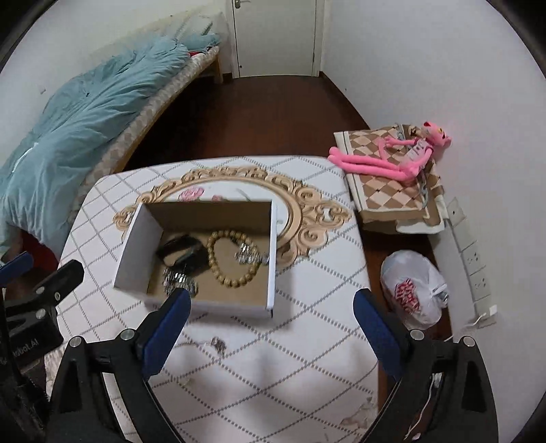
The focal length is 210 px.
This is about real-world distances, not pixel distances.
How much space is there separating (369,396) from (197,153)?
1.240 m

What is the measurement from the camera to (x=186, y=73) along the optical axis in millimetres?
867

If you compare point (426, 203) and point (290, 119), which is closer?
point (426, 203)

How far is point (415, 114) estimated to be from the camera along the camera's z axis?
0.630 metres

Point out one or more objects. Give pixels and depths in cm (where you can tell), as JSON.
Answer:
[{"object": "pink plush toy", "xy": [392, 159], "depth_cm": 69.9}, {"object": "thin silver chain", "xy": [216, 344]}, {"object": "black band", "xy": [180, 252]}, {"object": "wooden bead bracelet", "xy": [228, 262]}, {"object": "white plastic bag", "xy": [409, 290], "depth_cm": 49.6}, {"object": "open cardboard box", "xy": [136, 242], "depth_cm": 22.6}]

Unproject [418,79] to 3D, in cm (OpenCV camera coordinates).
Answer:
(60.1, -62.3, 52.4)

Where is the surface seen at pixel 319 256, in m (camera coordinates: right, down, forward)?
(0.064, 0.032, 0.273)

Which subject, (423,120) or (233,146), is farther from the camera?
(233,146)

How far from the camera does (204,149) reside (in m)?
1.102

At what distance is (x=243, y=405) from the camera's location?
177 millimetres

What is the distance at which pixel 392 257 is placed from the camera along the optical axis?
65.5cm

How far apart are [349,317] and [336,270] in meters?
0.063

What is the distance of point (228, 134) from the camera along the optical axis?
3.857 ft

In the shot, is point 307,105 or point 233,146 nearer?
point 233,146

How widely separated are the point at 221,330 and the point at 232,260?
91 mm

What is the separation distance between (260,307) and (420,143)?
762mm

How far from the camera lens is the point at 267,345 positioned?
0.711ft

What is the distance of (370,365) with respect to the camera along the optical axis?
19.4 centimetres
